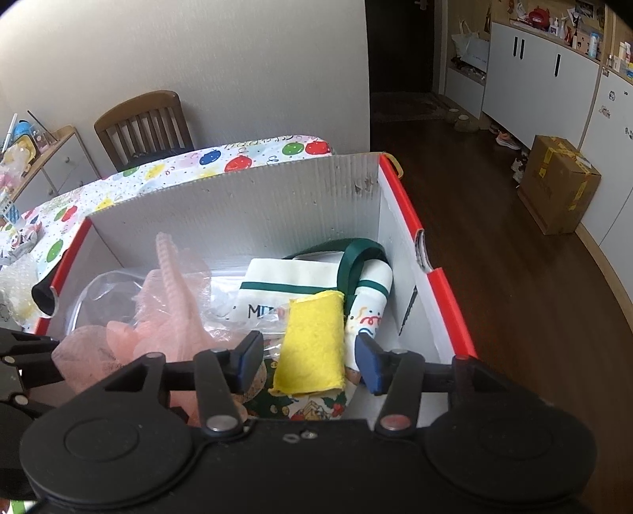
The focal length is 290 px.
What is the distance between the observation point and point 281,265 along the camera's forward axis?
9.60 inches

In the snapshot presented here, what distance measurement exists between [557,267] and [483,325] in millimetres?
604

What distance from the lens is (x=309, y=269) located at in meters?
0.237

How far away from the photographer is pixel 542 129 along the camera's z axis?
1.230 meters

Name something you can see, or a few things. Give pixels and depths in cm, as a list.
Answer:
- box [277,197]: 23.7 cm
- yellow cloth [313,340]: 16.3 cm

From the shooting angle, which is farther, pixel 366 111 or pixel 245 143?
pixel 366 111

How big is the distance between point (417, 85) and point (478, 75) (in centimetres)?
72.6

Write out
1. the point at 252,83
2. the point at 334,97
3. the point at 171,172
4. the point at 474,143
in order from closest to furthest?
the point at 171,172 < the point at 252,83 < the point at 334,97 < the point at 474,143

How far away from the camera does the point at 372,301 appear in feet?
0.665

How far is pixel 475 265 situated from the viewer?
1.145m

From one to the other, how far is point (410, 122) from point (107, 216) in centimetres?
233.0

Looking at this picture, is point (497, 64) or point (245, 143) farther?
point (497, 64)

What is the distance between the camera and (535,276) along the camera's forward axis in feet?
3.474

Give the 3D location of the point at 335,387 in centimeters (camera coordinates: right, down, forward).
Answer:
(1.3, 6.1, 14.4)

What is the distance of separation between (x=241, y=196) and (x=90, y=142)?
130.1 centimetres

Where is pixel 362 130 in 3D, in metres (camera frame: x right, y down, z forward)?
(0.225, -0.608, 1.171)

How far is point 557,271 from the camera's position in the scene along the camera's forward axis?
3.464ft

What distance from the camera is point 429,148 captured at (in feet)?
5.791
